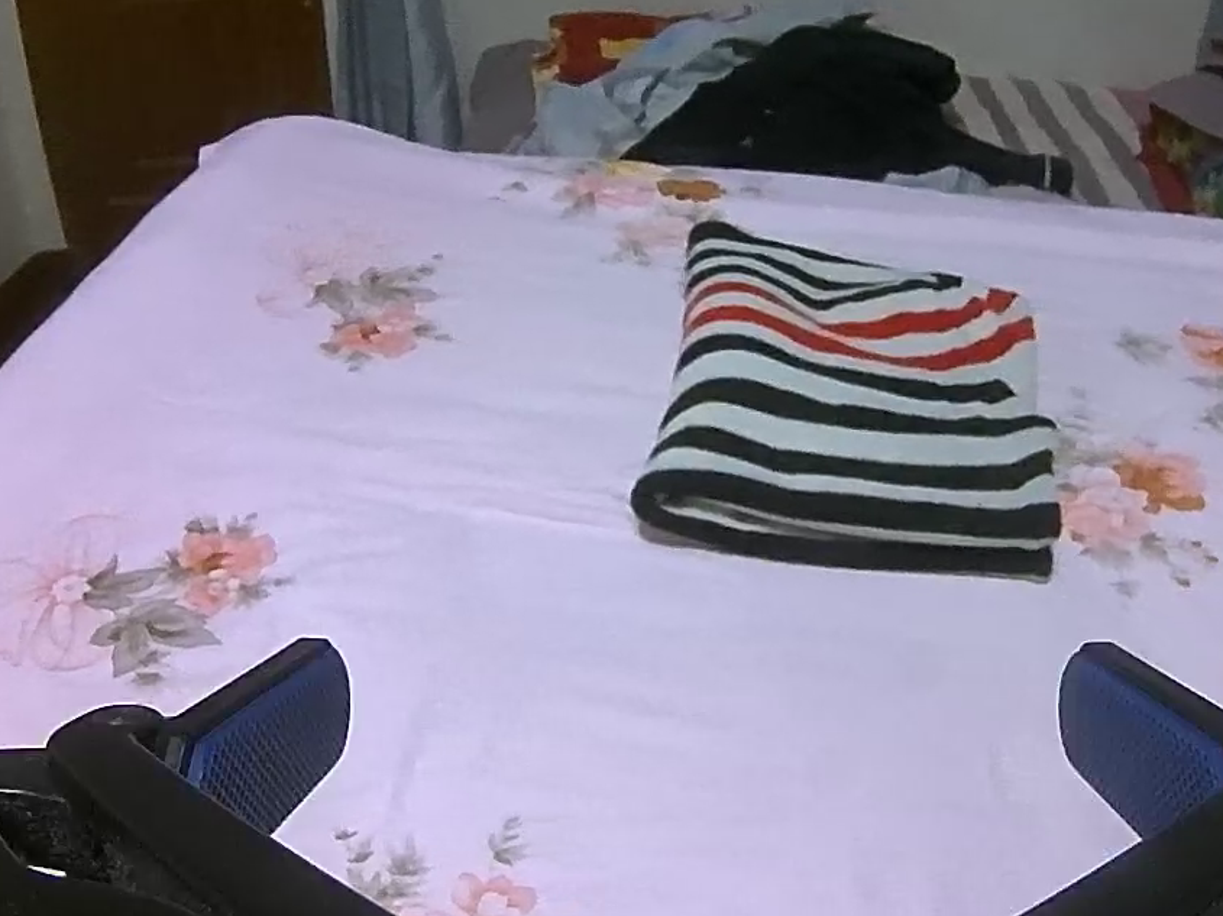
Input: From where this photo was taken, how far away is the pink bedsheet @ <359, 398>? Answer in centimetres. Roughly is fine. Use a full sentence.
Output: The range from the camera to the pink bedsheet @ <359, 398> is 63 cm.
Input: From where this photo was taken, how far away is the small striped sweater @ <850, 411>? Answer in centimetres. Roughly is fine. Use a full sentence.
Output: The range from the camera to the small striped sweater @ <850, 411> is 56 cm.
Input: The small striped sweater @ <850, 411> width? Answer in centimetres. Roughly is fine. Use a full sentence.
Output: The real width of the small striped sweater @ <850, 411> is roughly 20 cm.
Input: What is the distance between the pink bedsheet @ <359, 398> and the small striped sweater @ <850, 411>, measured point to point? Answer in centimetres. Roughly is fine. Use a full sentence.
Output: The actual distance between the pink bedsheet @ <359, 398> and the small striped sweater @ <850, 411> is close to 29 cm.
